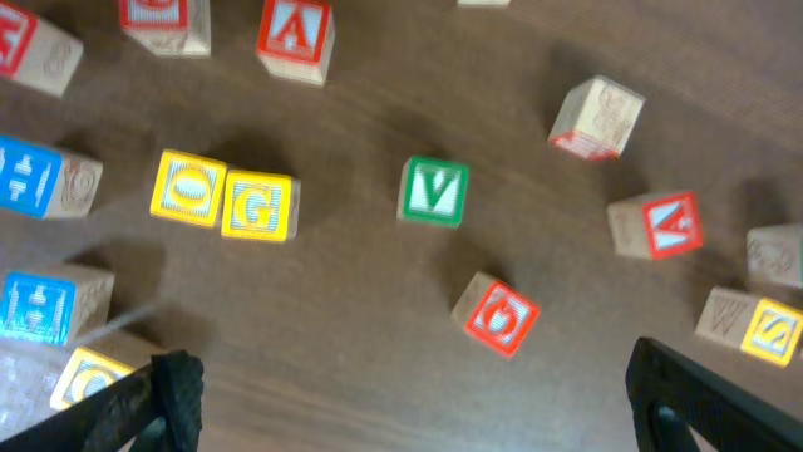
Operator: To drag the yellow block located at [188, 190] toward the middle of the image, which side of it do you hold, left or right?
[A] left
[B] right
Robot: B
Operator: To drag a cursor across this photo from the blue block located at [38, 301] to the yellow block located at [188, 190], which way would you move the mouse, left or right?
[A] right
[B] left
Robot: A
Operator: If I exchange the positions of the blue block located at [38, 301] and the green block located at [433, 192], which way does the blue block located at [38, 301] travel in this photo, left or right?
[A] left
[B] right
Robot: B
